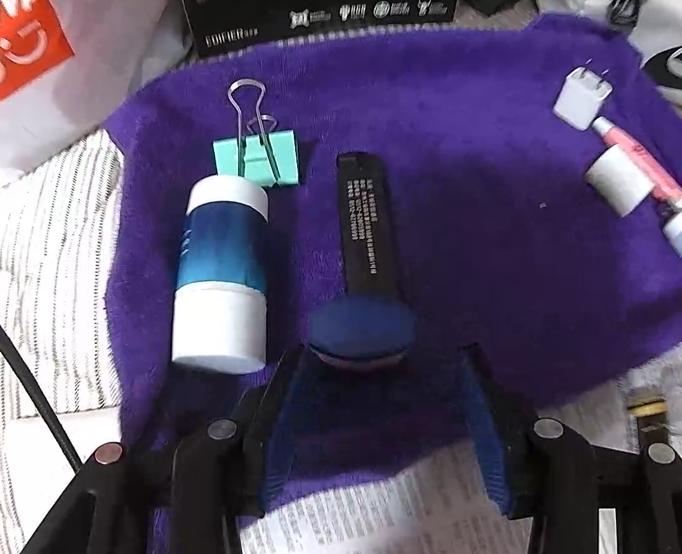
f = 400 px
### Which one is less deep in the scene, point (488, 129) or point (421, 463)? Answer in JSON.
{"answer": "point (421, 463)"}

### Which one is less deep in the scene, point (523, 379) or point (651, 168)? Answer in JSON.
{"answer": "point (523, 379)"}

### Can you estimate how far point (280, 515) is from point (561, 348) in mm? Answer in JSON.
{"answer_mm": 136}

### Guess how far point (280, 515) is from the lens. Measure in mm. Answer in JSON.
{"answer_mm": 133}

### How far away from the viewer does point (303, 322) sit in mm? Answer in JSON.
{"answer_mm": 161}

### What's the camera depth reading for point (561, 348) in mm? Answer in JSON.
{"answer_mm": 150}

